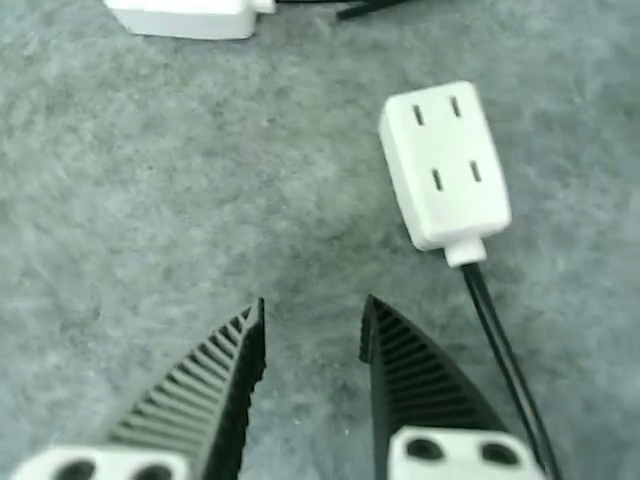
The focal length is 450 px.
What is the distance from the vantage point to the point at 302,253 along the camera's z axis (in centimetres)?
15.4

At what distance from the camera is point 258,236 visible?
155 millimetres

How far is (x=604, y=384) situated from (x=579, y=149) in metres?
0.078

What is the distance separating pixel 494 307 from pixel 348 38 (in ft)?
0.357

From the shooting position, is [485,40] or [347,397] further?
[485,40]

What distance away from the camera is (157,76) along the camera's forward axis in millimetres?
168

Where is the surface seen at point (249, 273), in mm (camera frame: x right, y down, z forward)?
(-24, 11, 153)

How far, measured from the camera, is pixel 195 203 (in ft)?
0.520

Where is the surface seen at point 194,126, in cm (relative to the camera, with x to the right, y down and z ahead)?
(-4.5, -4.1, 16.3)

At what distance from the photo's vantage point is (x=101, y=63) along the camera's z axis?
17.0cm

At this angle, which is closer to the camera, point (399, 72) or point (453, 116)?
point (453, 116)

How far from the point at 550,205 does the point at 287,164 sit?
0.298 ft

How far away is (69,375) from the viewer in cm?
15.0

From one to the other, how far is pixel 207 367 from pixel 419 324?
0.249 ft

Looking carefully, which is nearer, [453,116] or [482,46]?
[453,116]

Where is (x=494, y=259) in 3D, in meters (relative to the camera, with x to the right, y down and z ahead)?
(0.058, 0.006, 0.151)

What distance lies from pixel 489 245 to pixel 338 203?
53mm

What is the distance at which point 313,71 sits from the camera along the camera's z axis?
16.6 centimetres

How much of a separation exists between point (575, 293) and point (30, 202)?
18.9 cm

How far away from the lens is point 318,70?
16.6 cm

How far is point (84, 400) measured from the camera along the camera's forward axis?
0.485 ft
